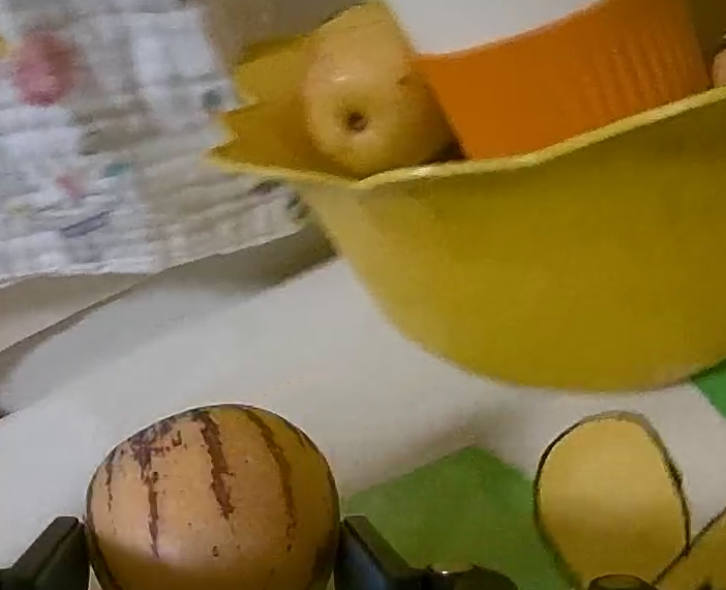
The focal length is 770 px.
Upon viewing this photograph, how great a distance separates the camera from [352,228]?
19.4 cm

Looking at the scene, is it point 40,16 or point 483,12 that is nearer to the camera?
point 483,12

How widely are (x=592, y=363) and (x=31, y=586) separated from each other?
5.95 inches

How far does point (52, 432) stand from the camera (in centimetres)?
31.7

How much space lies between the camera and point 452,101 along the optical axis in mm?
207

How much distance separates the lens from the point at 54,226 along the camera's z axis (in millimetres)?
280

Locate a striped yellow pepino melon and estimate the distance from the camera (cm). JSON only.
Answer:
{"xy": [214, 527], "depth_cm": 12.1}

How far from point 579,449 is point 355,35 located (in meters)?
0.143

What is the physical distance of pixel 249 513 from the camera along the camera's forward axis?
12.3 centimetres

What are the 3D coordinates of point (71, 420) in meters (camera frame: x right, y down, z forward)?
(-0.127, 0.055, 0.319)

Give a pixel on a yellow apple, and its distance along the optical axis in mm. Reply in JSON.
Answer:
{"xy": [369, 102], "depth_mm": 234}

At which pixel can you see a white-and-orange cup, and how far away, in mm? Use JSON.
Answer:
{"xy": [535, 20], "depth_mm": 176}

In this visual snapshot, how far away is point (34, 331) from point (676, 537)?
27.9 centimetres

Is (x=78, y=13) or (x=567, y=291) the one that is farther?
(x=78, y=13)

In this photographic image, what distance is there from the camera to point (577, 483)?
0.658 feet

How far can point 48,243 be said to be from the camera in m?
0.283

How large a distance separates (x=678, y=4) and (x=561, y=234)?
8.1 centimetres

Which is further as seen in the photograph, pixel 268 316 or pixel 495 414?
pixel 268 316

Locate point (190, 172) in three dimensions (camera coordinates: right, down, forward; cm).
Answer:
(-6.4, -4.7, 28.4)

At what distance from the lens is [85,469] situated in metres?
0.286
